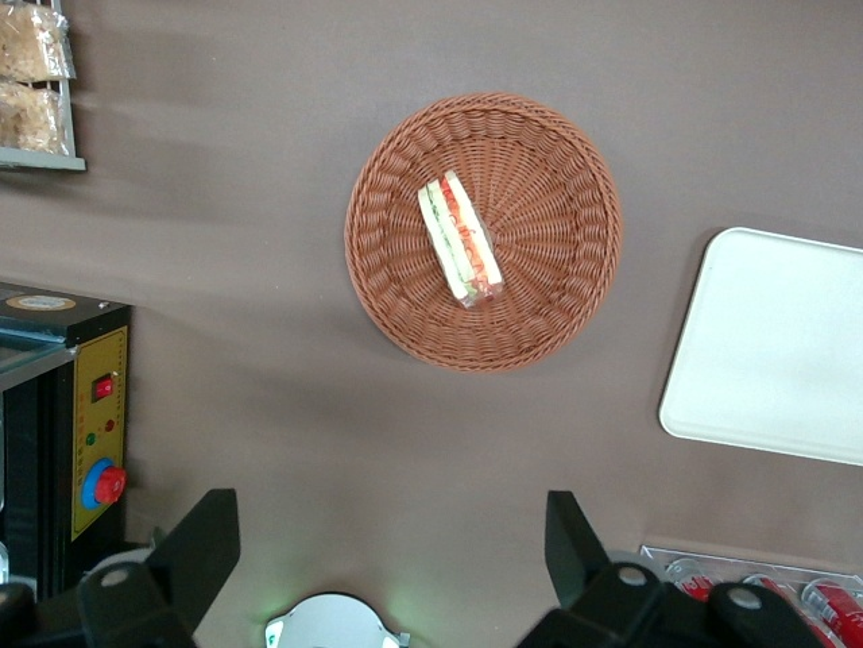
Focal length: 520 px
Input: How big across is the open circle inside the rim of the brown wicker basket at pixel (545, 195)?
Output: 10.7 in
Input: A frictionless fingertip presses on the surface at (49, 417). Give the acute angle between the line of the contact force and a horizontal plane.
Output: 37 degrees
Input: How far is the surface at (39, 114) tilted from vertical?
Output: 75 degrees
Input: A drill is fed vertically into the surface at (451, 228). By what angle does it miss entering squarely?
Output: 43 degrees
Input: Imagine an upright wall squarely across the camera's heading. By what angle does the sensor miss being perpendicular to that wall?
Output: 13 degrees
